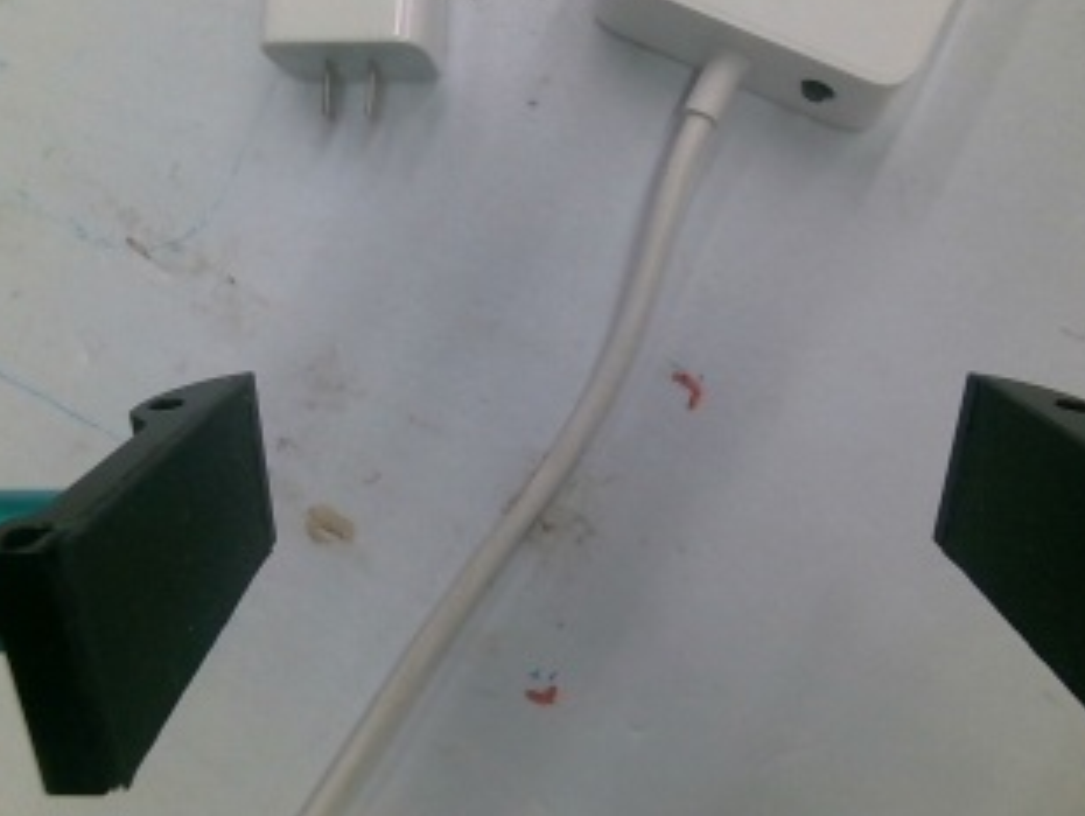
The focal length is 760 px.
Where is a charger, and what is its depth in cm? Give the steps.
Position in the image: (351, 29)
Edge pixels: (264, 49), (442, 49)
Size in the image = 442 - 264 = 178 px
Real size ~ 4.9 cm
Depth = focal length * real size / size in the image = 760 * 4.9 / 178 = 20.9 cm
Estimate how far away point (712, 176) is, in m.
0.213
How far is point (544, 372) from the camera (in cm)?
21.8
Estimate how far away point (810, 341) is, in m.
0.209
